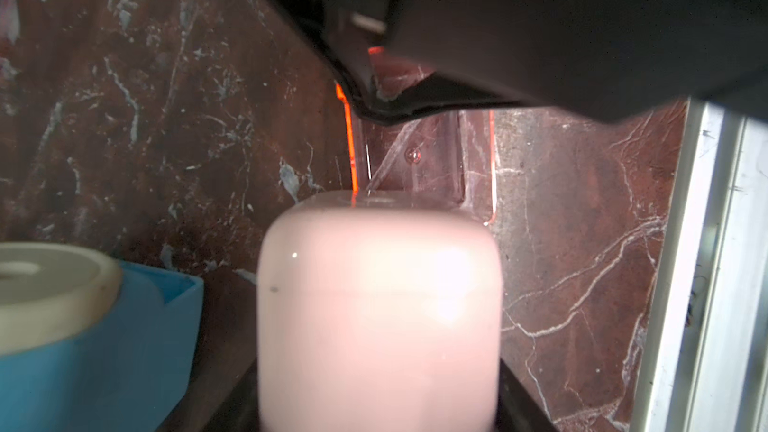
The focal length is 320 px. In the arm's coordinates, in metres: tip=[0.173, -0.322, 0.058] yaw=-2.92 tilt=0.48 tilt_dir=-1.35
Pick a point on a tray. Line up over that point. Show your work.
Tray: pixel (424, 155)
Spot straight below the gripper: (375, 351)
Offset right in the picture ≈ 0.022 m
Offset up in the picture ≈ 0.057 m
Picture right, in the arm's axes = (cos(yaw), sin(yaw)) = (cos(-2.92), sin(-2.92)) = (-0.976, -0.220)
Picture up, in the arm's axes = (-sin(yaw), cos(yaw)) = (0.220, -0.976)
Move = offset right × picture right + offset up × picture up = 0.022 × (-0.976, -0.220) + 0.057 × (0.220, -0.976) = (-0.009, -0.060) m
Target = tip + move = (0.173, -0.322) + (-0.009, -0.060) = (0.164, -0.382) m
Distance to move = √((-0.009)² + (-0.060)²) = 0.061 m
Lined up before the move (within 0.02 m)? 0.061 ≥ 0.02, so no
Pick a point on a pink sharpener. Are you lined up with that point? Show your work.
Pink sharpener: pixel (379, 307)
Spot straight below the gripper: (375, 351)
Offset right in the picture ≈ 0.001 m
Offset up in the picture ≈ 0.025 m
Picture right, in the arm's axes = (cos(yaw), sin(yaw)) = (cos(-2.92), sin(-2.92)) = (-0.976, -0.220)
Picture up, in the arm's axes = (-sin(yaw), cos(yaw)) = (0.220, -0.976)
Move = offset right × picture right + offset up × picture up = 0.001 × (-0.976, -0.220) + 0.025 × (0.220, -0.976) = (0.005, -0.025) m
Target = tip + move = (0.173, -0.322) + (0.005, -0.025) = (0.178, -0.347) m
Distance to move = √(0.005² + (-0.025)²) = 0.025 m
Lined up (within 0.02 m)? 0.025 ≥ 0.02, so no
